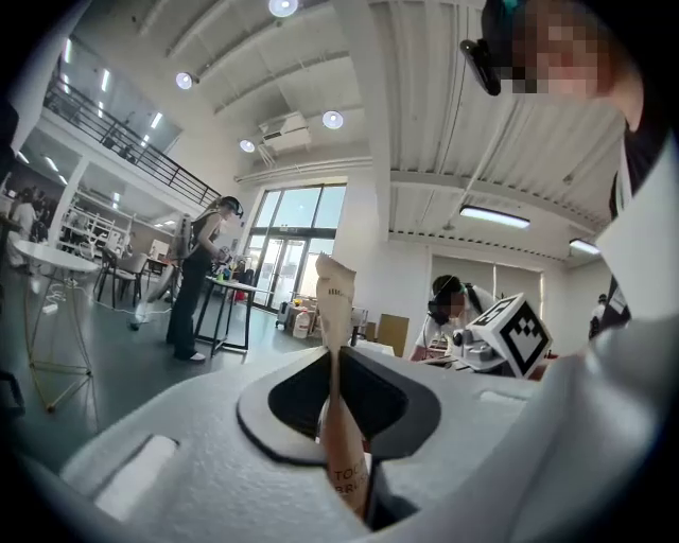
1. Which has more distance from the camera: point [414, 298] or point [334, 162]?
Point [334, 162].
2. Compute the depth of point [477, 227] in camera coordinates. No need to be exact.
2.5 m, roughly.
3. Straight-line distance, point [414, 298] to point [477, 227]? No need to be exact.
Roughly 2.0 m.
4. Estimate how far from the lens point [198, 260] is. No need to be exact.
Looks like 1.1 m.
5. Please estimate how far point [460, 152] lies from point [306, 237]. No need to be exact.
Straight line: 4.1 m.
6. Which has more distance from the camera: point [246, 290] or point [306, 237]?
Point [306, 237] is the more distant one.
7. Tell me how far it is between point [198, 260] and point [246, 290]. No need to be exact.
It comes to 0.6 m.
8. Checking: how far is point [460, 152] from my camera right now? No need to be exact.
Around 1.3 m.
